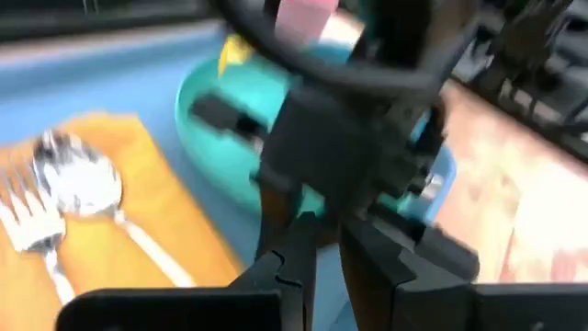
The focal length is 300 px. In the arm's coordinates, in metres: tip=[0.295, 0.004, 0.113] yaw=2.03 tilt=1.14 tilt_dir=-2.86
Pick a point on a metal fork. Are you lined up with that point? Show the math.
Metal fork: at (27, 221)
Going straight down, the gripper lands at: (250, 314)
Error right in the image ≈ -0.141 m
Error up in the image ≈ 0.036 m
Image right, in the arm's axes = (cos(yaw), sin(yaw)) = (cos(2.03), sin(2.03)) = (-0.443, 0.896)
Image up, in the arm's axes = (-sin(yaw), cos(yaw)) = (-0.896, -0.443)
Move = error right * image right + error up * image up = -0.141 * (-0.443, 0.896) + 0.036 * (-0.896, -0.443) = (0.030, -0.142) m
Goal = tip + move = (0.295, 0.004) + (0.030, -0.142) = (0.325, -0.138) m
Distance to move = sqrt(0.030^2 + (-0.142)^2) = 0.145 m
Lined up (within 0.02 m)? 0.145 >= 0.02, so no
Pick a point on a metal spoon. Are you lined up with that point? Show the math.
Metal spoon: at (87, 184)
Going straight down, the gripper lands at: (250, 314)
Error right in the image ≈ -0.122 m
Error up in the image ≈ 0.071 m
Image right, in the arm's axes = (cos(yaw), sin(yaw)) = (cos(2.03), sin(2.03)) = (-0.443, 0.896)
Image up, in the arm's axes = (-sin(yaw), cos(yaw)) = (-0.896, -0.443)
Move = error right * image right + error up * image up = -0.122 * (-0.443, 0.896) + 0.071 * (-0.896, -0.443) = (-0.010, -0.141) m
Goal = tip + move = (0.295, 0.004) + (-0.010, -0.141) = (0.285, -0.137) m
Distance to move = sqrt((-0.010)^2 + (-0.141)^2) = 0.141 m
Lined up (within 0.02 m)? 0.141 >= 0.02, so no
